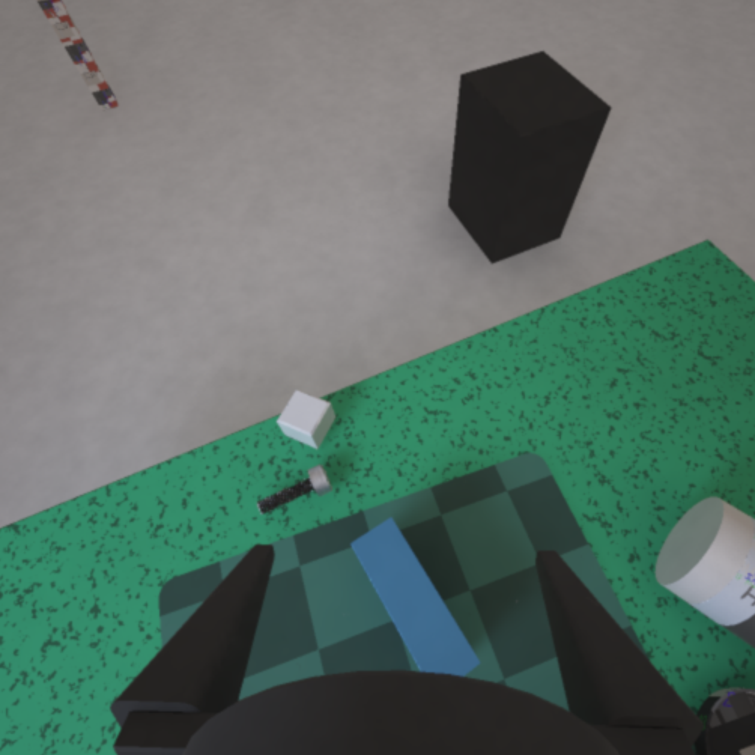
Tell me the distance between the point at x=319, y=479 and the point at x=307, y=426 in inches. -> 1.4 in
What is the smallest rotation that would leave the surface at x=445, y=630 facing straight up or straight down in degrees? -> 0°
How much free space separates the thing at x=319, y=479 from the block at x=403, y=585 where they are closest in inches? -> 1.7 in
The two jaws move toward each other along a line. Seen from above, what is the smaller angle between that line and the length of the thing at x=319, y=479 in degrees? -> 27°
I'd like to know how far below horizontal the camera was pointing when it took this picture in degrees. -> 61°
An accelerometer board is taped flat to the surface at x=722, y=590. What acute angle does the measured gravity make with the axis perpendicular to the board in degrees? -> 50°
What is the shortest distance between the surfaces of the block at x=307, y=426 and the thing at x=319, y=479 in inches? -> 0.6 in
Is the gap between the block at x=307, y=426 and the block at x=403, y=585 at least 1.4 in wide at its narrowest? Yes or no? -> Yes
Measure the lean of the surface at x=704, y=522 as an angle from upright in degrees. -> 0°
